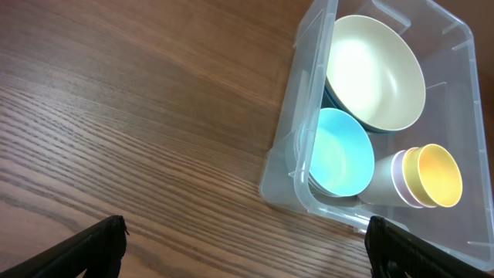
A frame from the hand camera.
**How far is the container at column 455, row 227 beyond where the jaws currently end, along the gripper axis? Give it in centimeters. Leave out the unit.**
17.1

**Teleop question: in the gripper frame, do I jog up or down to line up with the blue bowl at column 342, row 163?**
down

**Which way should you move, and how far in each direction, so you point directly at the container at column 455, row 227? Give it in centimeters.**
right: 27.4; down: 17.4

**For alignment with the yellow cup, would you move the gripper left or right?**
right

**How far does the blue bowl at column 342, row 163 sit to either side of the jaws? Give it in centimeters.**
right: 14.1

